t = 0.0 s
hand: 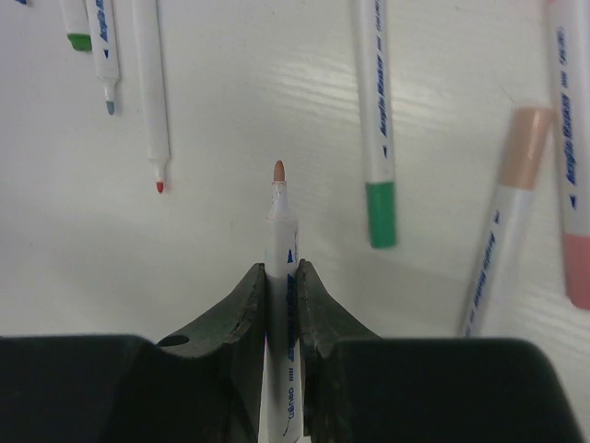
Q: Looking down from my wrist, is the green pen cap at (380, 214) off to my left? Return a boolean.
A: false
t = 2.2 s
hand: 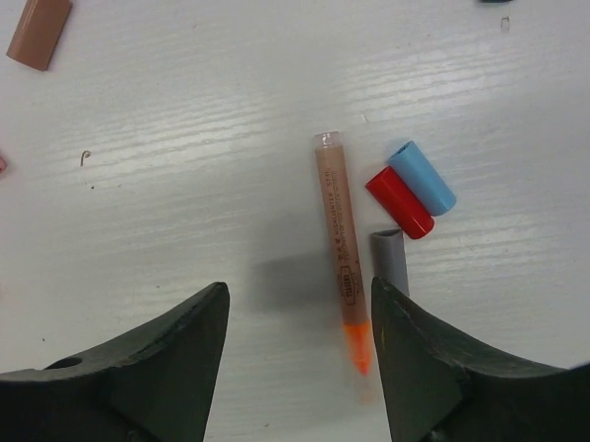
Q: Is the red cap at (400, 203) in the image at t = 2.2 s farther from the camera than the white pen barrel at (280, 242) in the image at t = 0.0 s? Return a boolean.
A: true
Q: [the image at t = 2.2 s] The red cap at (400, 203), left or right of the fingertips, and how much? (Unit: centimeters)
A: right 4.0
